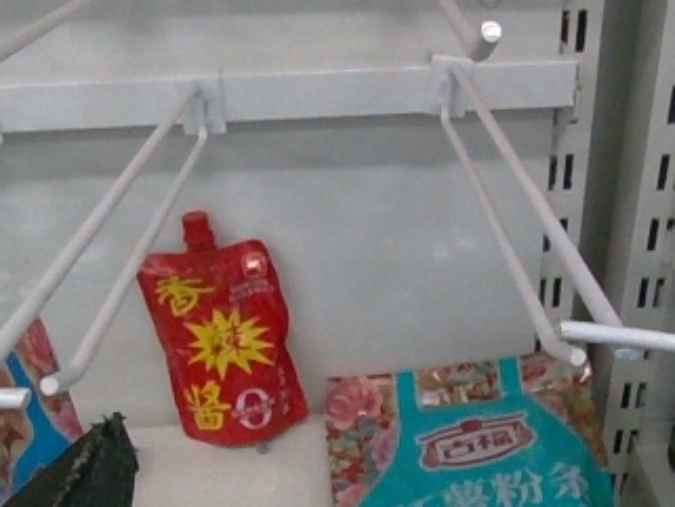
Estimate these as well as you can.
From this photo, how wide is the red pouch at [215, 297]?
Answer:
89 millimetres
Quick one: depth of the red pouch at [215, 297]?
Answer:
577 millimetres
